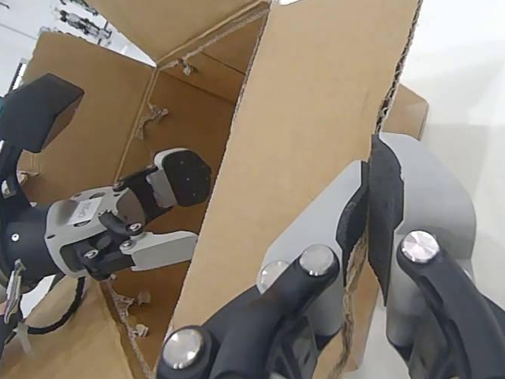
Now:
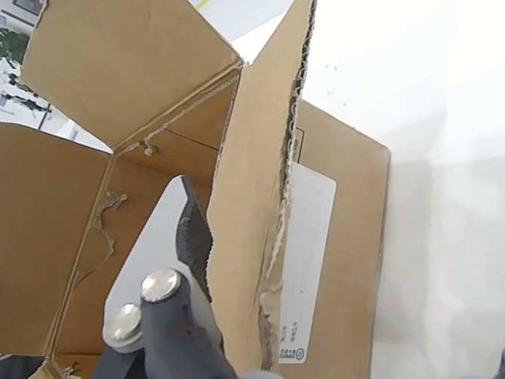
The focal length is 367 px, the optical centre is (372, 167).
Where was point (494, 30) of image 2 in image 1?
out of view
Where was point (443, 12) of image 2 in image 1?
out of view
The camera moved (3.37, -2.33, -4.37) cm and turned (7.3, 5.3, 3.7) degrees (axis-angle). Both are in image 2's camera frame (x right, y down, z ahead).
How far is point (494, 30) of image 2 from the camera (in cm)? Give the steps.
Same point in image 1: out of view, so can't triangulate
Estimated depth: about 31.1 cm
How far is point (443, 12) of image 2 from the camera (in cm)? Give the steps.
Same point in image 1: out of view, so can't triangulate
Estimated depth: about 36.0 cm
